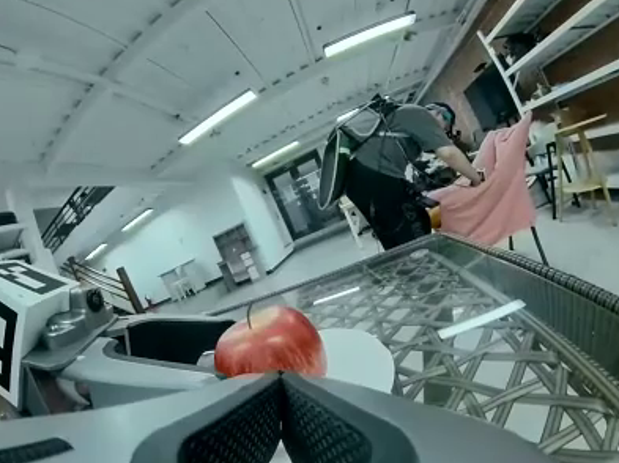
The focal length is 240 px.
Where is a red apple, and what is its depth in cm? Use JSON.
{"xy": [274, 339], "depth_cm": 14.1}
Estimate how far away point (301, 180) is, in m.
5.321
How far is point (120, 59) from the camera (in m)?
1.590
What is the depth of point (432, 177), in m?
4.760
